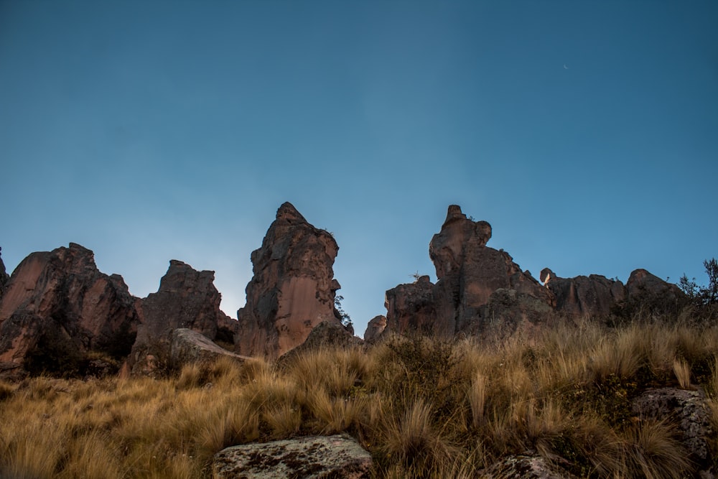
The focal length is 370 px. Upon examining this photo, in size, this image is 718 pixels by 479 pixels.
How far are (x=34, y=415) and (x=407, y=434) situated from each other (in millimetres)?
7137

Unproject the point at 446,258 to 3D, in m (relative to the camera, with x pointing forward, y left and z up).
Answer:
(38.12, -8.93, -1.98)

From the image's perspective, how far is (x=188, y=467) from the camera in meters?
3.67

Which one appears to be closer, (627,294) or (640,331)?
(640,331)

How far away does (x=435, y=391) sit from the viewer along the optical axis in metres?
4.61

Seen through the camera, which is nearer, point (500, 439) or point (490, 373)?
point (500, 439)

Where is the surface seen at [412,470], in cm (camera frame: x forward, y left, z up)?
(340, -49, -210)

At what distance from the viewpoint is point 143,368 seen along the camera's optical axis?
41.3 feet

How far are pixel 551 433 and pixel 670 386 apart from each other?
170 cm

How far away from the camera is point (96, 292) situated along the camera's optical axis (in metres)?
36.9

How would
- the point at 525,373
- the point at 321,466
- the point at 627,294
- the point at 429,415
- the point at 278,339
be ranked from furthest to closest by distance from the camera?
the point at 627,294
the point at 278,339
the point at 525,373
the point at 429,415
the point at 321,466

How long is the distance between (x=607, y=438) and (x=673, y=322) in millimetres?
6187

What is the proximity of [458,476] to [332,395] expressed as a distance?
110 inches

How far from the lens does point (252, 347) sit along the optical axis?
96.3 feet

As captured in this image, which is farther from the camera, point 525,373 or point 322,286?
point 322,286

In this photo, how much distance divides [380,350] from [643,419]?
4329 millimetres

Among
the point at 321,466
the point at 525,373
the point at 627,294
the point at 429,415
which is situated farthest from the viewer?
the point at 627,294

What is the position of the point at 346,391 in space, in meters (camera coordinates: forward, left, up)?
(5.50, 0.19, -2.24)

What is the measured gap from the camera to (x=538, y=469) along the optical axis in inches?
117

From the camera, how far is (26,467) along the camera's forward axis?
3.53m

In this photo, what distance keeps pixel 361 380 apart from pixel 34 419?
5.55 meters

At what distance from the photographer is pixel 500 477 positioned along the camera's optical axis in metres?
3.08

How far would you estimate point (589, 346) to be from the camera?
5.58 meters
